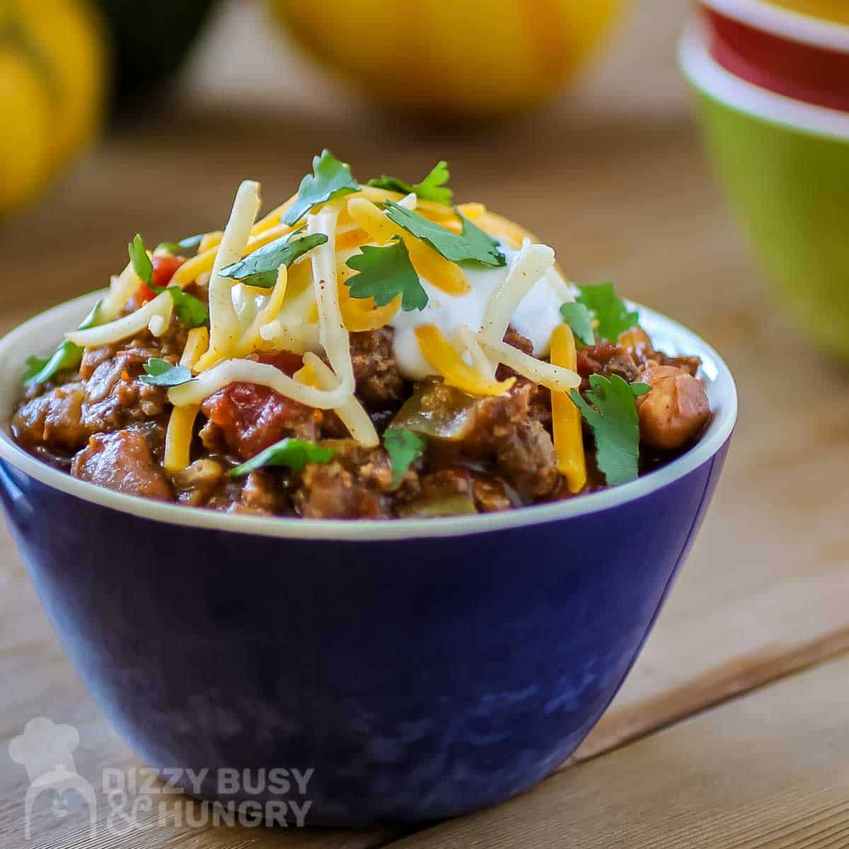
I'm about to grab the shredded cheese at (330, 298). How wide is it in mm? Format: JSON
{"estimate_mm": 3}
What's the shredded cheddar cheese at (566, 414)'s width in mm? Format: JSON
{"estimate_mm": 4}
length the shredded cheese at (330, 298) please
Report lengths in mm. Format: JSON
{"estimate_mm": 28}
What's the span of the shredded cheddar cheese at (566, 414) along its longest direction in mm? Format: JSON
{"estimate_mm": 26}
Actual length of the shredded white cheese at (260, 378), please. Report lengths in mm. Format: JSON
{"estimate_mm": 26}
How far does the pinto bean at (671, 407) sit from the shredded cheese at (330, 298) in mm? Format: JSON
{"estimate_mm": 56}
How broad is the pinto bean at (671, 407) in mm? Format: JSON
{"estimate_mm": 11}
